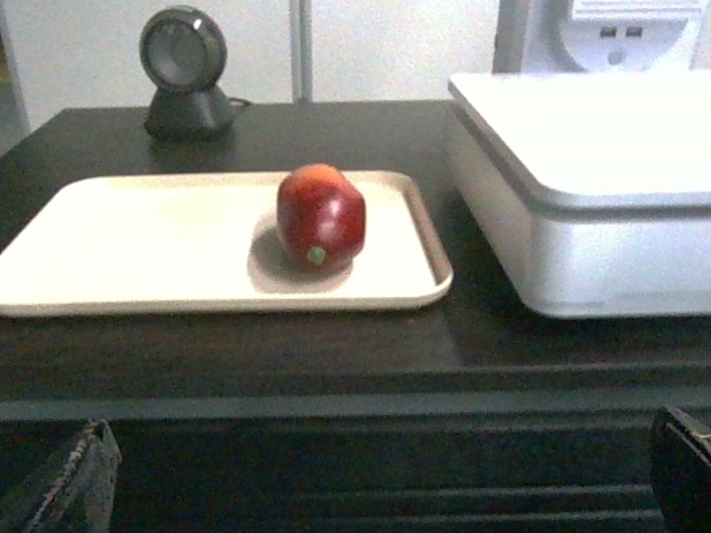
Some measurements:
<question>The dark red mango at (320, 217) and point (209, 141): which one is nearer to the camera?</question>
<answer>The dark red mango at (320, 217)</answer>
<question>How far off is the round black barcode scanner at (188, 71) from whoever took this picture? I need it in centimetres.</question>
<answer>70.6 centimetres</answer>
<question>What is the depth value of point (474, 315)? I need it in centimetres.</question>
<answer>39.2 centimetres</answer>
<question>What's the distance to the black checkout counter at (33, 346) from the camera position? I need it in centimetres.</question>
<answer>36.2 centimetres</answer>
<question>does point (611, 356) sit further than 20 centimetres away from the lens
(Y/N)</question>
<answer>Y</answer>
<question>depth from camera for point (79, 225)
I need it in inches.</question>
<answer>20.1 inches</answer>
